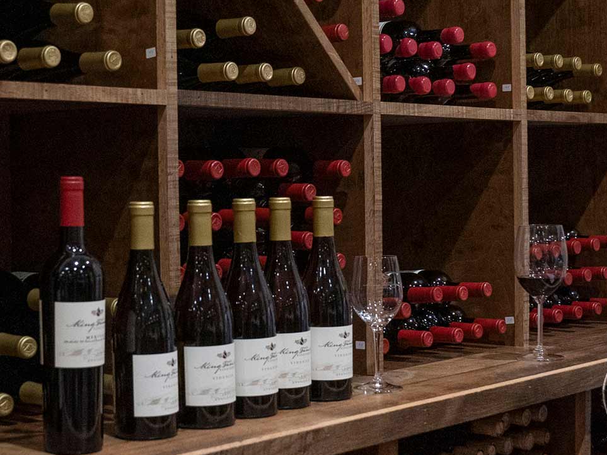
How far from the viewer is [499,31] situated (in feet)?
9.22

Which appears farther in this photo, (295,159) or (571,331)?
(571,331)

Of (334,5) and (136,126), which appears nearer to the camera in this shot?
(136,126)

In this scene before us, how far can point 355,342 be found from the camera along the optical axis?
92.8 inches

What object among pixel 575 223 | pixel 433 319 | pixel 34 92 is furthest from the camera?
pixel 575 223

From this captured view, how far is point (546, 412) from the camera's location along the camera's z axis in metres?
2.59

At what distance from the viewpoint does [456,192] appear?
2.89 meters

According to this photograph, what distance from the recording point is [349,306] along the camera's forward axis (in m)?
2.18

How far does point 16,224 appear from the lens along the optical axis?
223 centimetres

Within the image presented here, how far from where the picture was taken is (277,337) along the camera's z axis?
1.96 m

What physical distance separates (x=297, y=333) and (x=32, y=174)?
1.96ft

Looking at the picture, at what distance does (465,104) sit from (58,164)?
105cm

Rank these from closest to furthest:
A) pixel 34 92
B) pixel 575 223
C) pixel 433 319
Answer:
pixel 34 92, pixel 433 319, pixel 575 223

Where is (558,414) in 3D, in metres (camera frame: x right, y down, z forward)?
(0.56, 0.41, 2.58)

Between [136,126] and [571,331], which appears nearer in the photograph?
[136,126]

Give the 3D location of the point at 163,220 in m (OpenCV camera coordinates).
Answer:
(-0.23, -0.01, 1.93)

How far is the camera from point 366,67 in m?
2.34

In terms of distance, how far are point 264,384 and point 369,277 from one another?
348 mm

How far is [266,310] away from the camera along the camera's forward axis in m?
1.97

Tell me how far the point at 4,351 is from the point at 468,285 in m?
1.32

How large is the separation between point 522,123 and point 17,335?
139 centimetres

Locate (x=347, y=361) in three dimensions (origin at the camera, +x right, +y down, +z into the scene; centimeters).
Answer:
(8, 24, 209)

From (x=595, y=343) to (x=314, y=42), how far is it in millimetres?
1132
